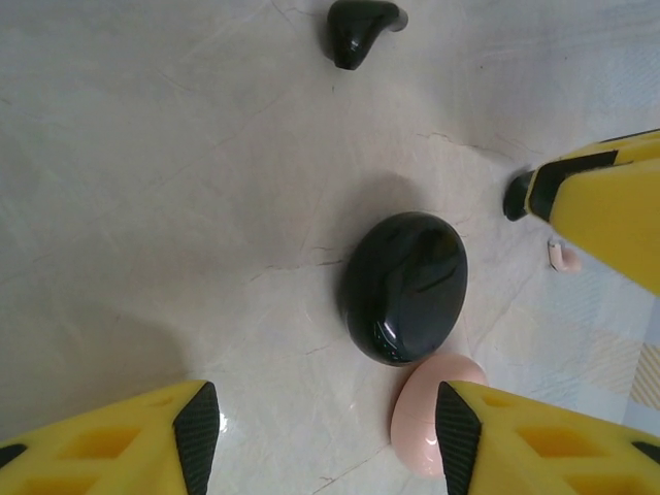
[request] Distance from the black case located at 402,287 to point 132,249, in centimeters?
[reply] Close to 6.9cm.
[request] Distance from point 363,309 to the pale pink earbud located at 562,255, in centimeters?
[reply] Close to 18.6cm.
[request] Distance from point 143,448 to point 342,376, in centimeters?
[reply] Close to 8.1cm.
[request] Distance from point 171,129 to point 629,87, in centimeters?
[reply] Close to 33.2cm.
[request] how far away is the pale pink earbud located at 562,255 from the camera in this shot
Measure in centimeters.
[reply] About 24.2cm from the camera.
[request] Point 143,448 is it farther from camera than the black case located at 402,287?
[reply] No.
